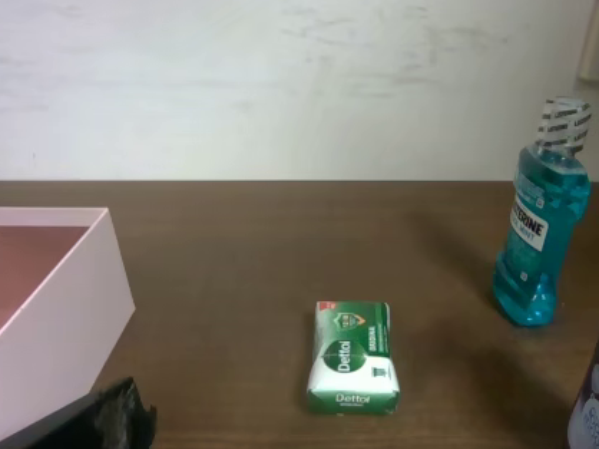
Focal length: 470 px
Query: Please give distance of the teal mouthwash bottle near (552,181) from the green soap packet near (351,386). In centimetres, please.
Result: Approximately 19.7 cm
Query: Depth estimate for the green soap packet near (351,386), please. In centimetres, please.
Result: Approximately 28.5 cm
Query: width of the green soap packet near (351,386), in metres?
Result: Approximately 0.049 m
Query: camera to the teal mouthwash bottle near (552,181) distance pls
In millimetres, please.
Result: Approximately 328 mm
